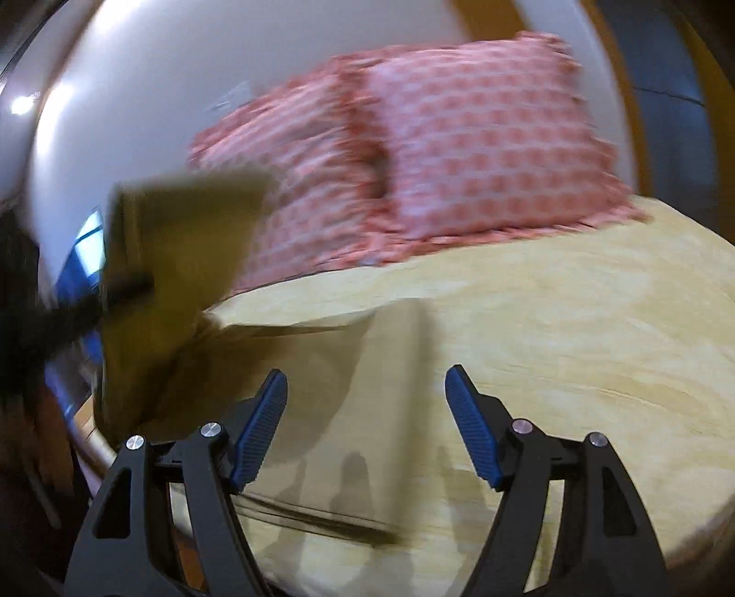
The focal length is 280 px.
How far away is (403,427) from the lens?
0.164 metres

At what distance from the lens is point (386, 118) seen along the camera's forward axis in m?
0.468

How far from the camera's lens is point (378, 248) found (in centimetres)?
50.2

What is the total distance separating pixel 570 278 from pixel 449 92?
367 mm

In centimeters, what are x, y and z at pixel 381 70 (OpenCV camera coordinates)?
(2.4, -48.1, 42.6)

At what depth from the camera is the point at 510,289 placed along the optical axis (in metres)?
0.283

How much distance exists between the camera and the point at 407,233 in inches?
19.99

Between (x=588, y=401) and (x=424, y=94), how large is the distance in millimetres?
505

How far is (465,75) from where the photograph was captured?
0.351m

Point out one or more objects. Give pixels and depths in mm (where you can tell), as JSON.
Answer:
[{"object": "pants", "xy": [322, 368]}, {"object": "yellow patterned bedspread", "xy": [574, 322], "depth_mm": 199}]

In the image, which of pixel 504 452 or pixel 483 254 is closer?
pixel 504 452

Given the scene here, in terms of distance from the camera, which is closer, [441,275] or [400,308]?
[400,308]

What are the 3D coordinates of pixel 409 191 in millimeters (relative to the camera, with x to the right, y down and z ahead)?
(73, -208, 479)

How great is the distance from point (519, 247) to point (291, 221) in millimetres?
435

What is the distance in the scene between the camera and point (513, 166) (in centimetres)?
36.8

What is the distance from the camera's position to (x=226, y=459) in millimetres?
63

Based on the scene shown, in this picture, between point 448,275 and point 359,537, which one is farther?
point 448,275

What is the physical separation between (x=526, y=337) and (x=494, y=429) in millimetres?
166
